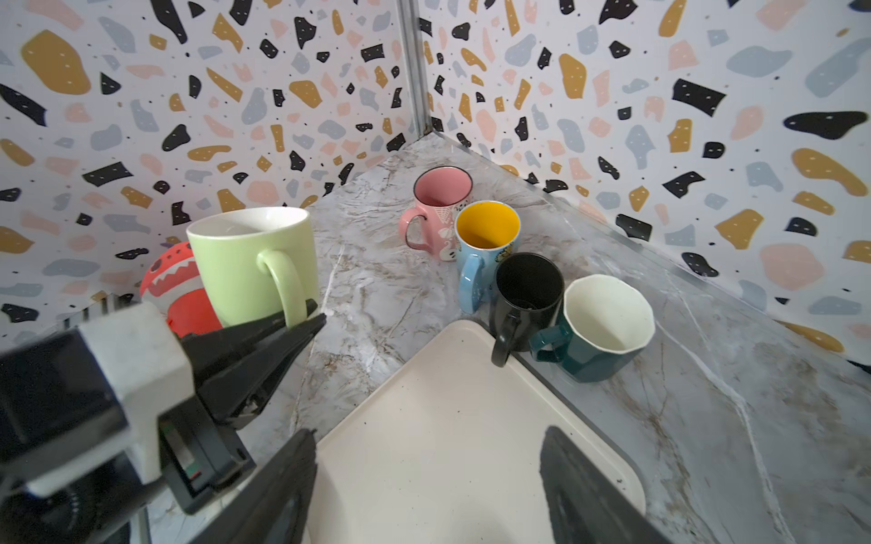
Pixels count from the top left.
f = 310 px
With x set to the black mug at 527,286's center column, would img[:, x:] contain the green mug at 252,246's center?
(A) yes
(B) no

B

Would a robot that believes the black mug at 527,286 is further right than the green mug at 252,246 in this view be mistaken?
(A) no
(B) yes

A

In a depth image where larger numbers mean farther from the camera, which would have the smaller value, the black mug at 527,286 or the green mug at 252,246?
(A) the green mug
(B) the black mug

A

